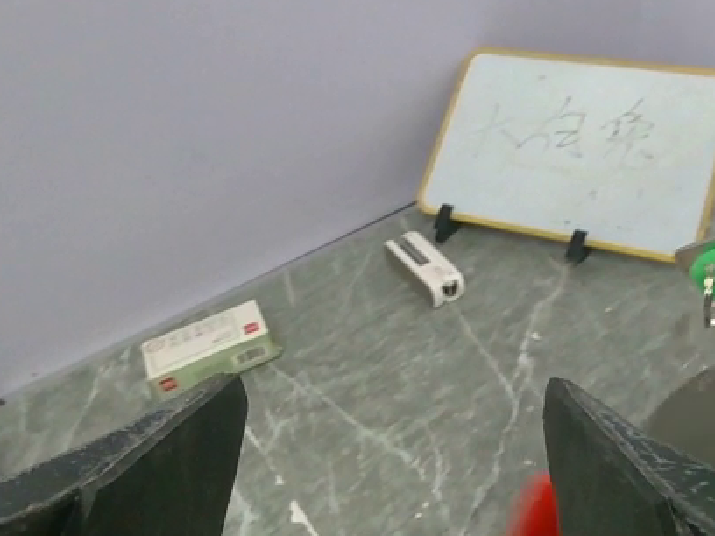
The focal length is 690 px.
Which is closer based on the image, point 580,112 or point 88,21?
point 88,21

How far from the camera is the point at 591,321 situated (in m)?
0.616

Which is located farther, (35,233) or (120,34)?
(35,233)

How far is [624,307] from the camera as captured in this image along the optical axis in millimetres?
622

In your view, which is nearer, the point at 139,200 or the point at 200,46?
the point at 200,46

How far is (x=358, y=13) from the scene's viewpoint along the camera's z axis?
699 millimetres

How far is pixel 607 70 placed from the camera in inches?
28.52

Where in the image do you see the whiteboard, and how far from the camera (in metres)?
(589, 151), 0.701 metres

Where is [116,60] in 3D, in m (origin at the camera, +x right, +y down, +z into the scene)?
(-0.203, -0.176, 0.615)

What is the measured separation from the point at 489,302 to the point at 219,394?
55.6 cm

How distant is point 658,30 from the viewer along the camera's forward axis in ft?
2.769

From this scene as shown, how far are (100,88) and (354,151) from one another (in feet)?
0.887

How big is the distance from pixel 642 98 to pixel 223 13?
42.1cm

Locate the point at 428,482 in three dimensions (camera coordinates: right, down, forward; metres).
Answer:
(0.054, 0.163, 0.510)

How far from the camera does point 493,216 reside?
0.720 metres

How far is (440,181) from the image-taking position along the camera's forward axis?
759 millimetres

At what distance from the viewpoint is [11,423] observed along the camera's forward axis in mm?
647

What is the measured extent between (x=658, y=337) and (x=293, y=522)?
1.144 feet
